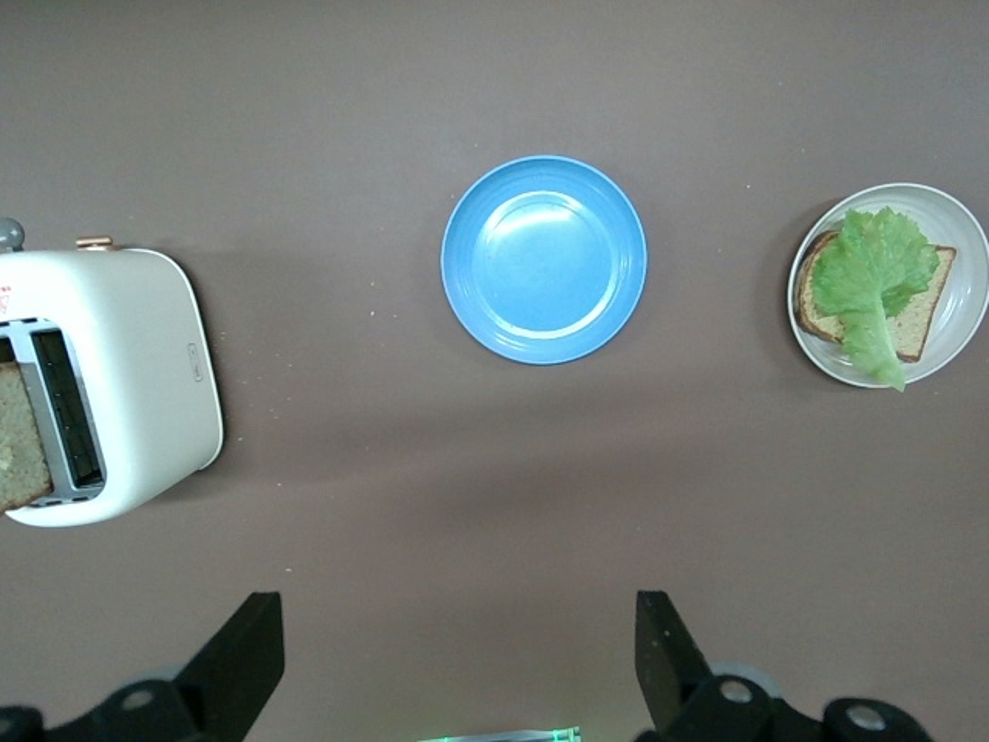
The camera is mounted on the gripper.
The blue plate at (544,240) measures 199 millimeters across.
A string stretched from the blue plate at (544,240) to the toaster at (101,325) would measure 389 millimeters.
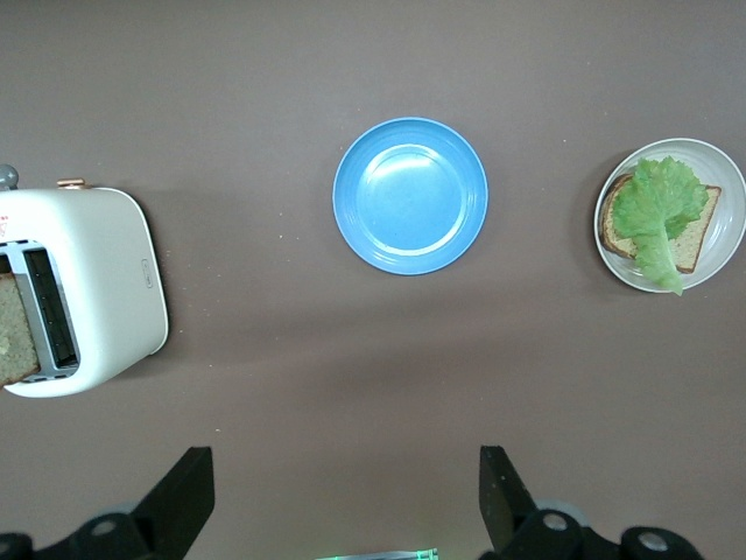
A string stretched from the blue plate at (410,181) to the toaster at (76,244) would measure 389 millimeters.
